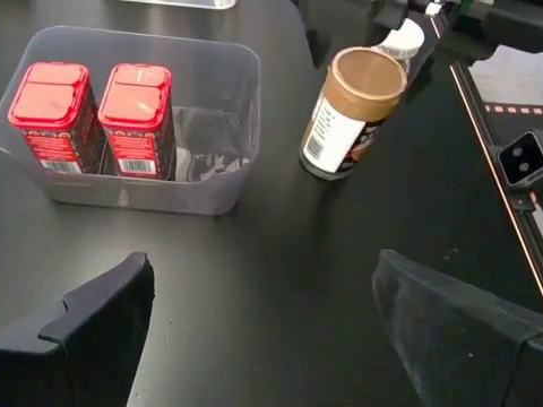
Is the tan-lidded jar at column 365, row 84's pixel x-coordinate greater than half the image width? yes
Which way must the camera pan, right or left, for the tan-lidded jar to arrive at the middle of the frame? right
